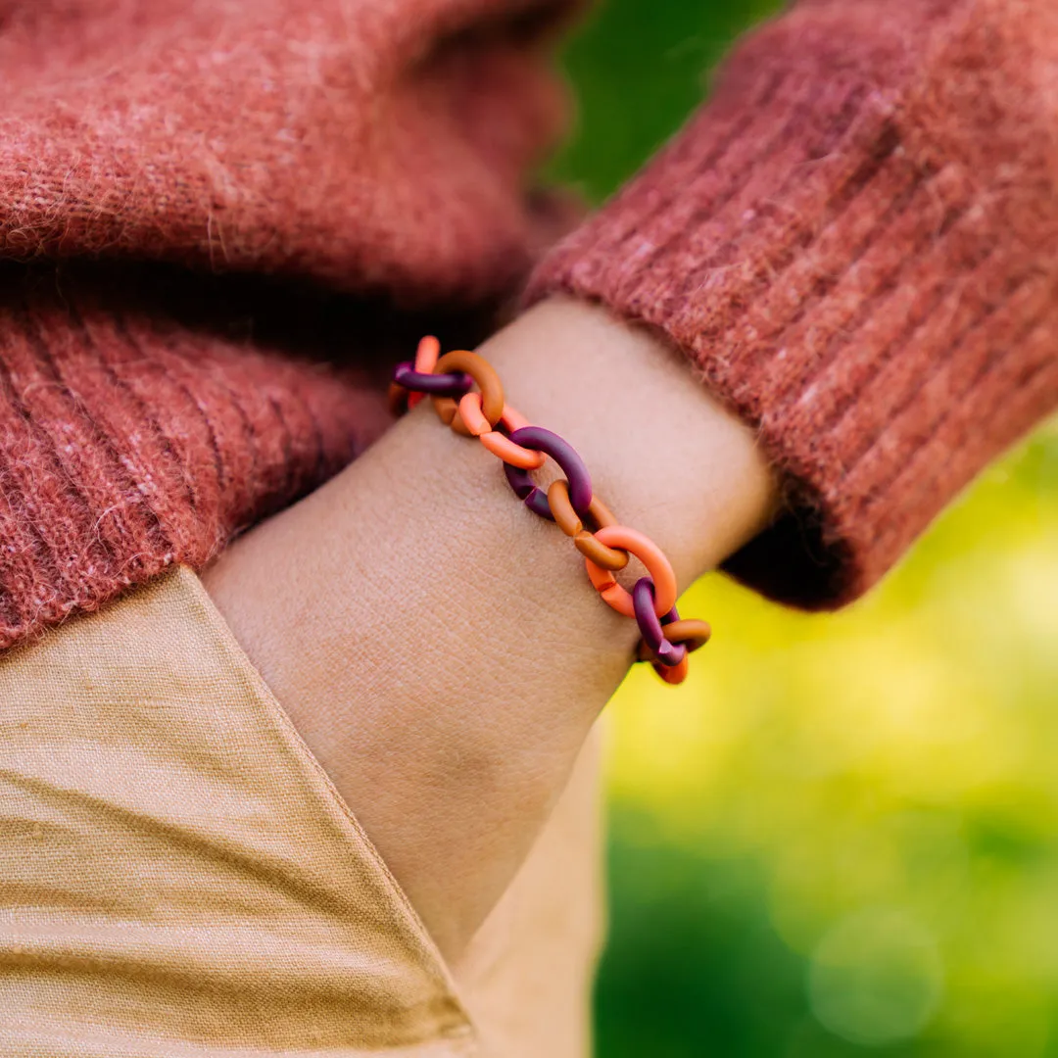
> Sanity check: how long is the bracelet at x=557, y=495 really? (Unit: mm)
close to 70 mm
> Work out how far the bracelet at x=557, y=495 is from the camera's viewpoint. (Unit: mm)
278 mm or so.
